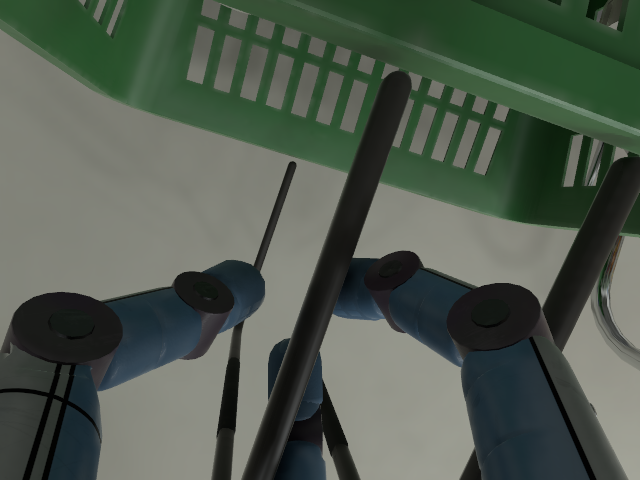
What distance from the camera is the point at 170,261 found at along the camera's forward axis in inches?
21.57

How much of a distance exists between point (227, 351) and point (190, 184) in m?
0.24

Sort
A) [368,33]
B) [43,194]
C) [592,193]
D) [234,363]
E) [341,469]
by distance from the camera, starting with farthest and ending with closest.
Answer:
1. [43,194]
2. [592,193]
3. [234,363]
4. [341,469]
5. [368,33]

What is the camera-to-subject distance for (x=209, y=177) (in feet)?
1.79

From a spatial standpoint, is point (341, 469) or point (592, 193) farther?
point (592, 193)

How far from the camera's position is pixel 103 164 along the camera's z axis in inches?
20.54

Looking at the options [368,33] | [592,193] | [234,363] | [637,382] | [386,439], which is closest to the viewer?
[368,33]

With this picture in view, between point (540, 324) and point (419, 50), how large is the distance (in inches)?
2.93

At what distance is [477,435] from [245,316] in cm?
7.1

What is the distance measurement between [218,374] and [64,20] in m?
0.46

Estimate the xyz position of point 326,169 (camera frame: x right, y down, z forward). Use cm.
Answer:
(0.9, -9.8, 56.9)

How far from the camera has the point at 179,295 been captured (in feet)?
0.32

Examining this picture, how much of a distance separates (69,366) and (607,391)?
846 millimetres

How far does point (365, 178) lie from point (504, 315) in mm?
50

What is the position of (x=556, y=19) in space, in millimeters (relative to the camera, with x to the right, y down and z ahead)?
(75, -69, 128)

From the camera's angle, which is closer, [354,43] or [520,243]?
[354,43]

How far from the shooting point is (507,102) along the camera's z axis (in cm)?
12.3

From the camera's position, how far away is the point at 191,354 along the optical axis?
102 millimetres

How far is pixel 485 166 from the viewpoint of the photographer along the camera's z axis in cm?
60.8

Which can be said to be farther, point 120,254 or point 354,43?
point 120,254

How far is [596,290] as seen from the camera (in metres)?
0.57

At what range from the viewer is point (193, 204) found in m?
0.55

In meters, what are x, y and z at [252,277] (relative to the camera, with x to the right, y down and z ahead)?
(-0.020, 0.011, 0.120)
